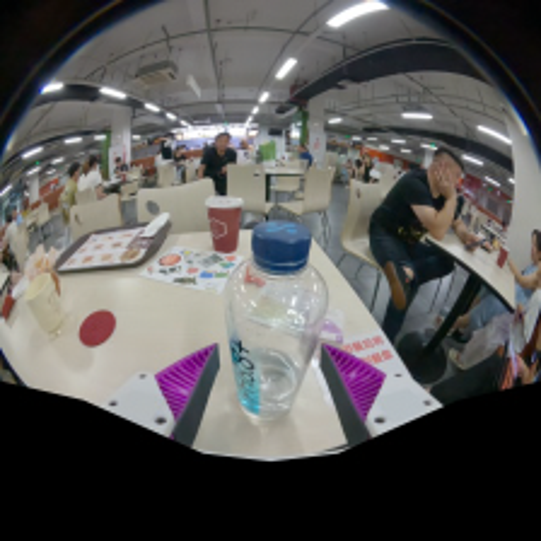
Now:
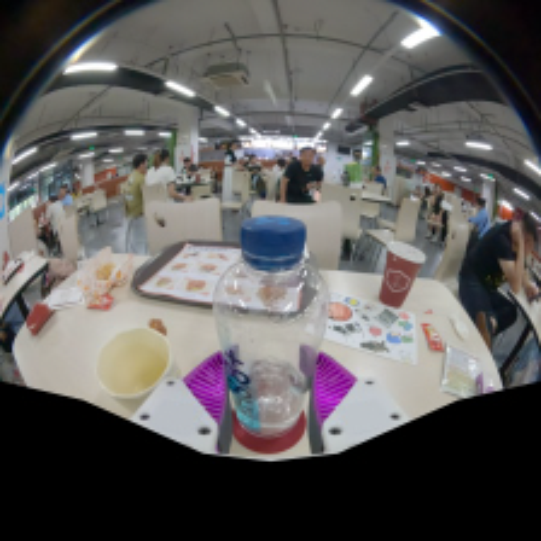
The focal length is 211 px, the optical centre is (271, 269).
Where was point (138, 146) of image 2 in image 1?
[77, 152]
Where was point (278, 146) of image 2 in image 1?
[210, 134]
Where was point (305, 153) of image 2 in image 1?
[221, 139]
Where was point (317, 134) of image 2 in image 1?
[247, 119]
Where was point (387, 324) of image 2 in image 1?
[207, 265]
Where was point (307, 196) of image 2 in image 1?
[222, 179]
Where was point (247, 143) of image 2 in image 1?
[179, 135]
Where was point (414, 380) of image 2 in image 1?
[209, 305]
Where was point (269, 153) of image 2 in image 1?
[201, 143]
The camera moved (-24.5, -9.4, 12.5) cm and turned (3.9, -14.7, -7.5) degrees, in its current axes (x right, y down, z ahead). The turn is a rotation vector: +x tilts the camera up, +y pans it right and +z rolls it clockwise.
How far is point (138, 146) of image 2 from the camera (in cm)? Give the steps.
Same point in image 1: (77, 152)
Lens distortion: too large to triangulate
Depth ≈ 558.8 cm
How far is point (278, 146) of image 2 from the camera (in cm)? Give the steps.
Same point in image 1: (210, 134)
Lens distortion: too large to triangulate
Depth ≈ 665.5 cm
